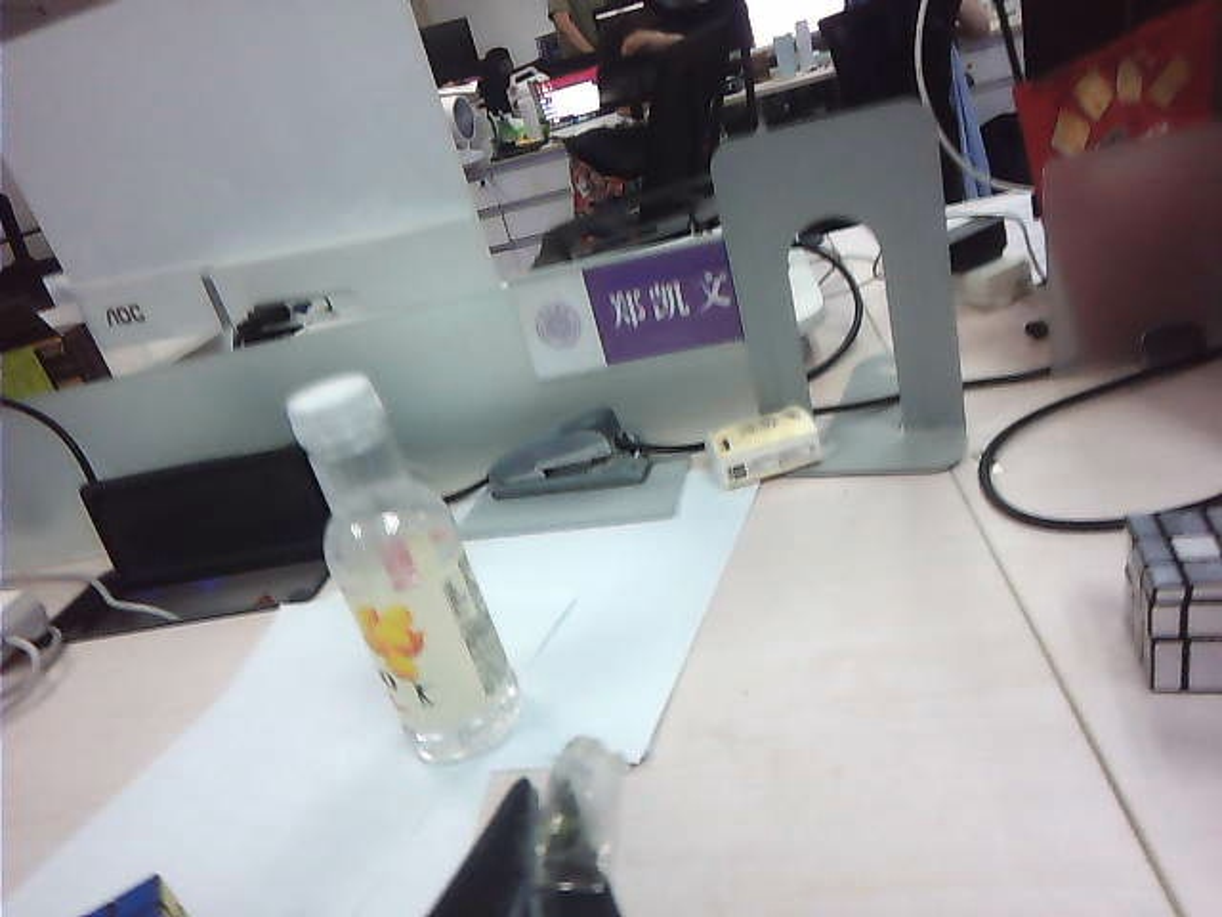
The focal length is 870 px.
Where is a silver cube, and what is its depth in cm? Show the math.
Pixel: (1180, 593)
Edge pixels: (1173, 509), (1173, 692)
Size in the image = 692 - 509 = 183 px
Actual size ≈ 8.3 cm
Depth = focal length * actual size / size in the image = 870 * 8.3 / 183 = 39.5 cm
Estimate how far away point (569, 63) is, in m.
4.202
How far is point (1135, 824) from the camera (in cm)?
33.5
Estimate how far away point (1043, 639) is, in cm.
43.4
